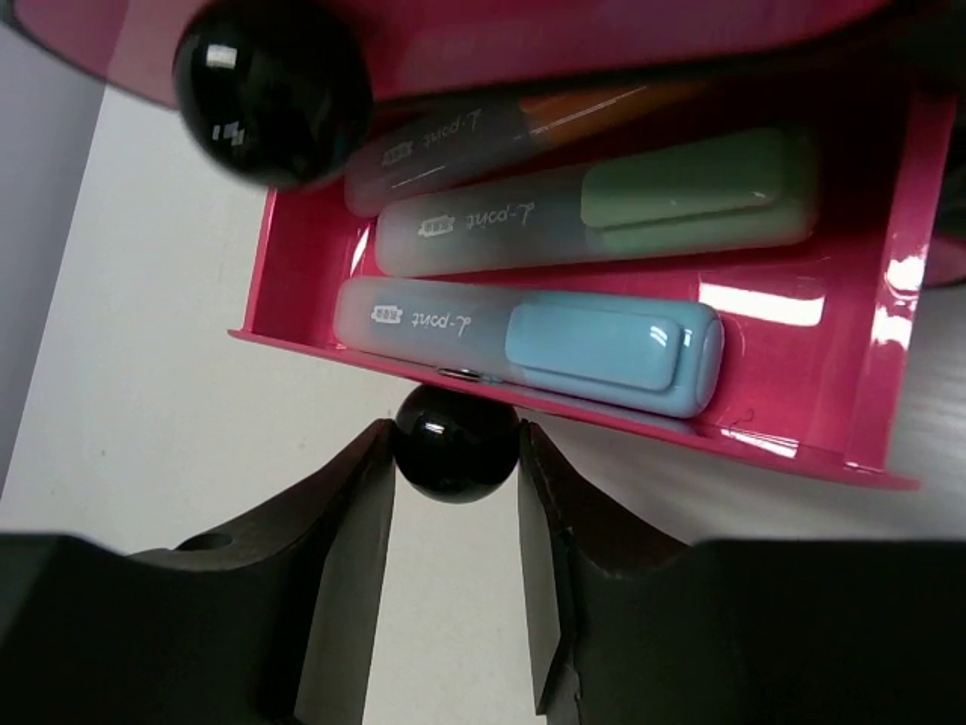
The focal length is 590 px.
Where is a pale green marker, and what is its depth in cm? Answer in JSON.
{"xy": [740, 189], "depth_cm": 10.8}
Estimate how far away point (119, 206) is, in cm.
57.1
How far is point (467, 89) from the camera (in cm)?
10.7
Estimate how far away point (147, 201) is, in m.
0.528
